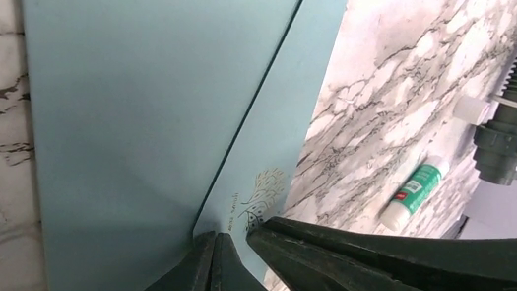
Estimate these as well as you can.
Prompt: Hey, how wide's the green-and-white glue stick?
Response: Close to 0.8 inches.

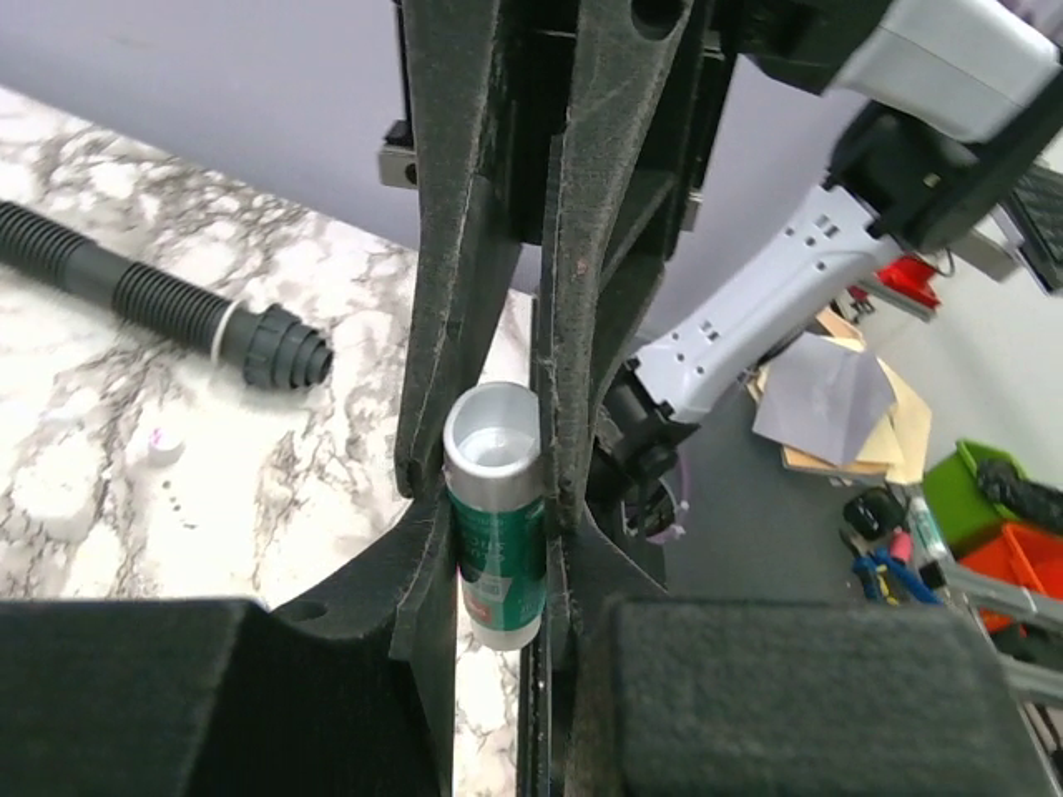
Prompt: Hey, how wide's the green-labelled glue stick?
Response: Close to 0.6 inches.

